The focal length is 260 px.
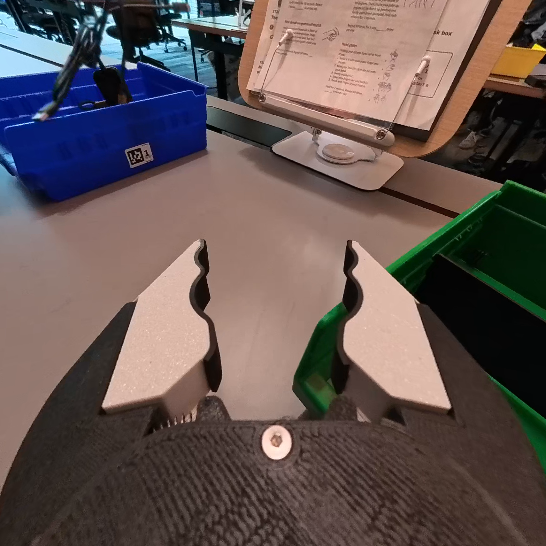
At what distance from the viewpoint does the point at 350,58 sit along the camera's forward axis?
327 millimetres

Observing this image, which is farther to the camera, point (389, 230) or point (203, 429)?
point (389, 230)

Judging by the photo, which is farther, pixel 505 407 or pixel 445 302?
pixel 445 302

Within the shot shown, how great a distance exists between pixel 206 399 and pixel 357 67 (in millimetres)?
419

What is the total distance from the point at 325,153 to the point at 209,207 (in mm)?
260

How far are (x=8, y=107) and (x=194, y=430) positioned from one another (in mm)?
603

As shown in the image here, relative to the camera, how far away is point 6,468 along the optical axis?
0.581 ft

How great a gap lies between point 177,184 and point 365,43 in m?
0.322

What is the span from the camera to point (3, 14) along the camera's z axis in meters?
3.672

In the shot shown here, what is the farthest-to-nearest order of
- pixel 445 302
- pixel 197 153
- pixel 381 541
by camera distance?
pixel 197 153 → pixel 445 302 → pixel 381 541

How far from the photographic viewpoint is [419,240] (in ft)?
1.142

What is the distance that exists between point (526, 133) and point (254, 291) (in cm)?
190.0

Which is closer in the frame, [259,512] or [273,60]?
[259,512]

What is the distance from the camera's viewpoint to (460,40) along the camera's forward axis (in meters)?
0.275

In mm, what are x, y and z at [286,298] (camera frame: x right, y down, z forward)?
(14, 26, 275)

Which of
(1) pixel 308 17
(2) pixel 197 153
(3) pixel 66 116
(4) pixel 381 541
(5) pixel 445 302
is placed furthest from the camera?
(2) pixel 197 153

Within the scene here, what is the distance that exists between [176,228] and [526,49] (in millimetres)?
1683

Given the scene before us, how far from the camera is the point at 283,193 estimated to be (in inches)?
15.97

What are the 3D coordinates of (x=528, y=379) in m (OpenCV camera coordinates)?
(0.197, 0.082, 0.200)

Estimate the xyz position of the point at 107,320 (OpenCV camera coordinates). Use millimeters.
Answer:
(-157, 45, 249)

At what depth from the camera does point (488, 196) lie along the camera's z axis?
9.37 inches

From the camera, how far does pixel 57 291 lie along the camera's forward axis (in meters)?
0.267

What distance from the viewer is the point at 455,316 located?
8.81 inches
